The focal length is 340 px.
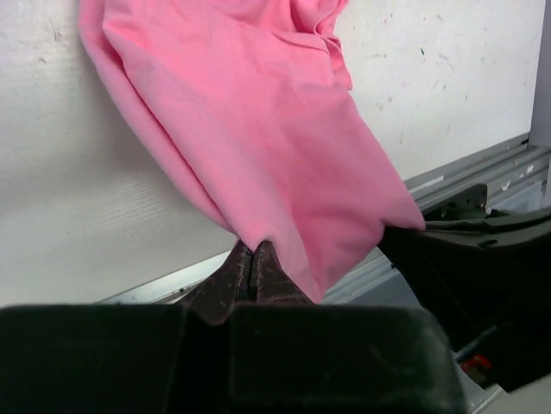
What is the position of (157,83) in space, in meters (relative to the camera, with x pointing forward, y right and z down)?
(0.203, -0.067, -0.076)

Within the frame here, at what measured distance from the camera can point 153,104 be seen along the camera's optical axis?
19.9cm

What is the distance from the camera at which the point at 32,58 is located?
8.89 inches

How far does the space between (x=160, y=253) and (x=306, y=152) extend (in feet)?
0.528

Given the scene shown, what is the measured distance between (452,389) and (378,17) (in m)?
0.408

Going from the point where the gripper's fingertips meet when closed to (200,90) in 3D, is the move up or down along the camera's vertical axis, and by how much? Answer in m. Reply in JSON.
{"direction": "up", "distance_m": 0.104}

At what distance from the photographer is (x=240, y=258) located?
11.8 centimetres

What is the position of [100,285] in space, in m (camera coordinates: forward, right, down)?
(0.286, -0.143, 0.064)

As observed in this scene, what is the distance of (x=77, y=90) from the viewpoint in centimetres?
24.3

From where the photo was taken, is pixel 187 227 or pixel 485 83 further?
pixel 485 83

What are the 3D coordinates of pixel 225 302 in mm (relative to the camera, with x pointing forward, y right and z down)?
(81, -10, 22)

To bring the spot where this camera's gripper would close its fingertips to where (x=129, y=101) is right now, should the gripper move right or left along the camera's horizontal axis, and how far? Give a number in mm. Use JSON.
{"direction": "left", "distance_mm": 81}

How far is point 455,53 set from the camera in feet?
1.406

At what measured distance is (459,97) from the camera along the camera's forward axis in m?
0.454

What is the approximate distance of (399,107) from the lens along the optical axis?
405 millimetres

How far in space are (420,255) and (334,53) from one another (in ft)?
0.703

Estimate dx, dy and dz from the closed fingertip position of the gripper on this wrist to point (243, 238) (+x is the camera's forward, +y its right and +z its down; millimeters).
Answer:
(-5, -6, -5)

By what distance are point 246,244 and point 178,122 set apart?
0.309ft

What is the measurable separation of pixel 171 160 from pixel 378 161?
5.13 inches

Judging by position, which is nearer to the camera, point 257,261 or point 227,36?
point 257,261

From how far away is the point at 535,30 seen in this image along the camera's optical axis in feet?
1.640

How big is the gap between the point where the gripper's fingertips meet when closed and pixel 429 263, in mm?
103

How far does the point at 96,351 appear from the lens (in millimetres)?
32

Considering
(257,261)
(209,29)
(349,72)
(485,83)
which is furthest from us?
(485,83)

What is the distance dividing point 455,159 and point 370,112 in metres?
0.189

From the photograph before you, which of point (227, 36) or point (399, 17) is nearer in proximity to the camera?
point (227, 36)

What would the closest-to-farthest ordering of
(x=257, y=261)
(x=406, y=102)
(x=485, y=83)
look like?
1. (x=257, y=261)
2. (x=406, y=102)
3. (x=485, y=83)
